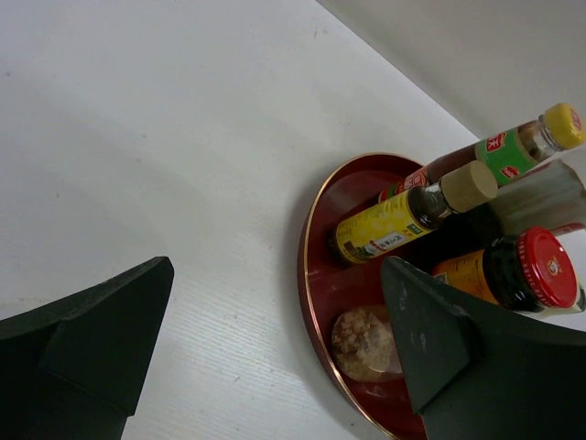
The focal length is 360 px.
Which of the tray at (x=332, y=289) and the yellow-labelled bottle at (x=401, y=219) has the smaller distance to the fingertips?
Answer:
the yellow-labelled bottle
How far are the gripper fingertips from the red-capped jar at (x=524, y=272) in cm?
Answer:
22.3 cm
